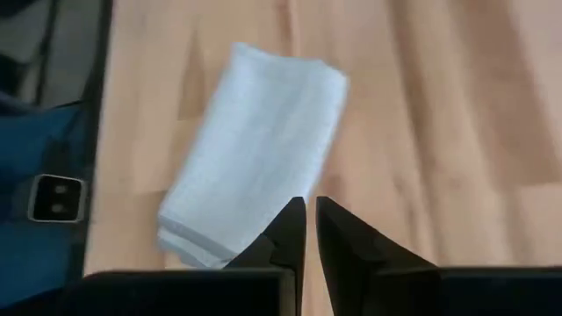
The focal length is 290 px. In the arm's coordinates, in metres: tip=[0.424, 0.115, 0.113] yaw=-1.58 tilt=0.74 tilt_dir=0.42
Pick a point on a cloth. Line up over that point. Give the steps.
Cloth: at (252, 167)
Spot straight below the gripper: (354, 227)
Error right in the image: about -0.079 m
Error up in the image: about 0.050 m
Image right, in the arm's axes = (cos(yaw), sin(yaw)) = (cos(-1.58), sin(-1.58)) = (-0.009, -1.000)
Image up, in the arm's axes = (-sin(yaw), cos(yaw)) = (1.000, -0.009)
Move = error right * image right + error up * image up = -0.079 * (-0.009, -1.000) + 0.050 * (1.000, -0.009) = (0.051, 0.079) m
Target = tip + move = (0.424, 0.115) + (0.051, 0.079) = (0.475, 0.194) m
Length of the move = sqrt(0.051^2 + 0.079^2) = 0.094 m
Lined up already (within 0.02 m)? 0.094 >= 0.02, so no
